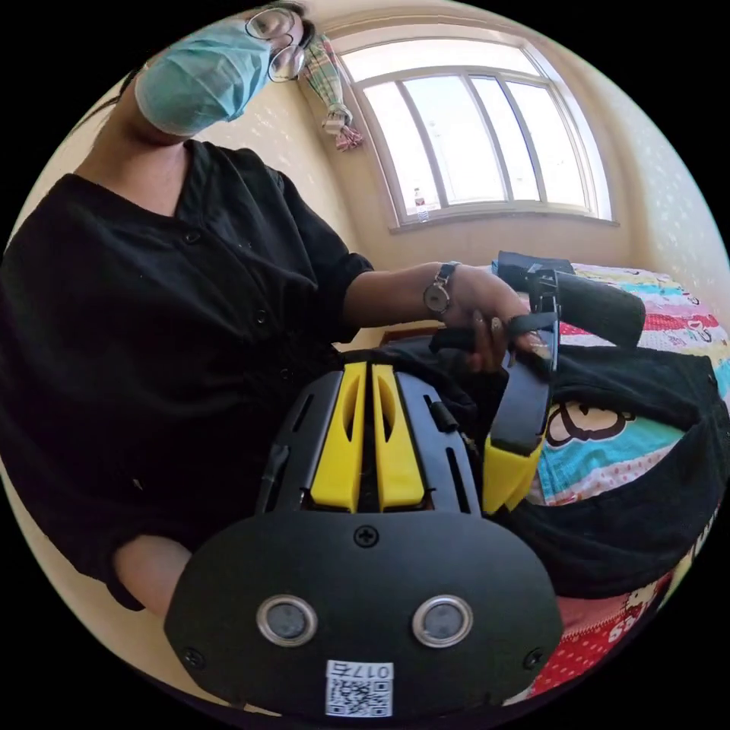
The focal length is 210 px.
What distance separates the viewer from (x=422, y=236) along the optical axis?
1.362 meters

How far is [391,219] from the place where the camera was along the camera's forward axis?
1.339 meters

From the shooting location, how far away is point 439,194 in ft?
3.946

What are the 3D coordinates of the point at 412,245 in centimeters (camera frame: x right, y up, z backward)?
(36.7, 95.8, -142.1)

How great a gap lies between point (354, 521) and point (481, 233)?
1763mm

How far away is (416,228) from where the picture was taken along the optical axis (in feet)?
4.384

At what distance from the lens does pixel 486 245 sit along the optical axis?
1.236 m

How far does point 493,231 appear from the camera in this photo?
3.793 feet

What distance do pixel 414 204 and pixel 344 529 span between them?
1.844m

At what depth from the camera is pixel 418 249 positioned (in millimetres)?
1424

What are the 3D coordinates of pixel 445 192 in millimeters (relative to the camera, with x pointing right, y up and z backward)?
(619, 1352, -1198)

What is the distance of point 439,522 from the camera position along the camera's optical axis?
1.83 inches

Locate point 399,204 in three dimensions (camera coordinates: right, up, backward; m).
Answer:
(0.270, 1.265, -1.311)

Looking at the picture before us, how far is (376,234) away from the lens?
4.715 ft
